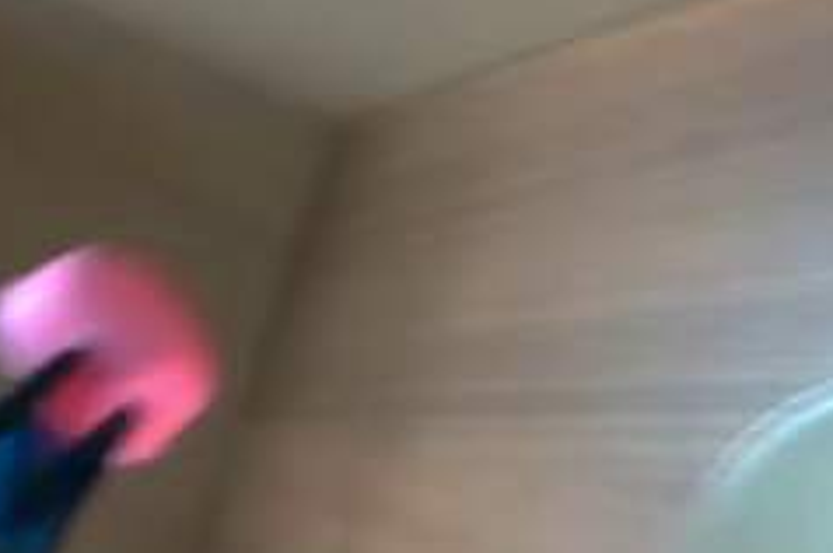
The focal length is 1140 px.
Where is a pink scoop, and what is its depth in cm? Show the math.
Location: (89, 302)
Edges: (45, 268), (166, 448)
Apparent span = sqrt((166 - 45)^2 + (448 - 268)^2) = 217 px
Actual span ≈ 6.9 cm
Depth = focal length * actual span / apparent span = 1140 * 6.9 / 217 = 36.2 cm
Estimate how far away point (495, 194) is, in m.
0.768
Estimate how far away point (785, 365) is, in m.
0.503
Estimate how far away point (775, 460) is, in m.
0.355
